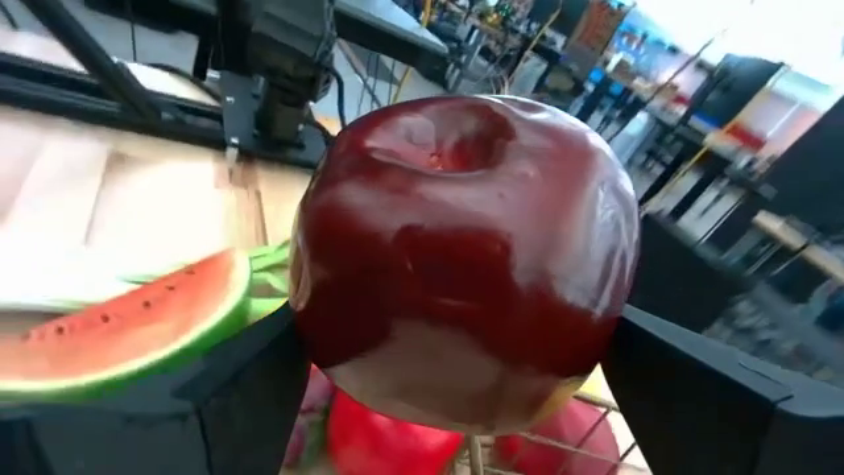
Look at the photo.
[request] If pixels are streamed from the bottom row upward, does the red fruit at (467, 226) arrive before the red apple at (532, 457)?
[reply] No
[request] Sorting items by how far they are from the camera, farthest first, does the red fruit at (467, 226) come after the red apple?
[reply] Yes
[request] Discarding the one that sits higher in the picture, which of the red apple or the red fruit at (467, 226) is kept?
[reply] The red apple
[request] If something moved straight from the lens to each object at the same pace, which trip, to the red fruit at (467, 226) or the red apple, would be quicker?
[reply] The red fruit
